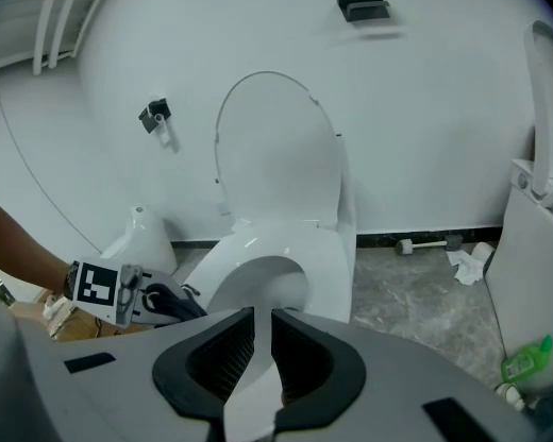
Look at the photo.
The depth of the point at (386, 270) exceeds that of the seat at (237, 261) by 26.0 centimetres.
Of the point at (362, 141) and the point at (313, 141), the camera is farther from the point at (362, 141).
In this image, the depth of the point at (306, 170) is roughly 38.8 centimetres.
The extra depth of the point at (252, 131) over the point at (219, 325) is 32.3 centimetres.
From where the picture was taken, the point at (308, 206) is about 41.7 centimetres away.
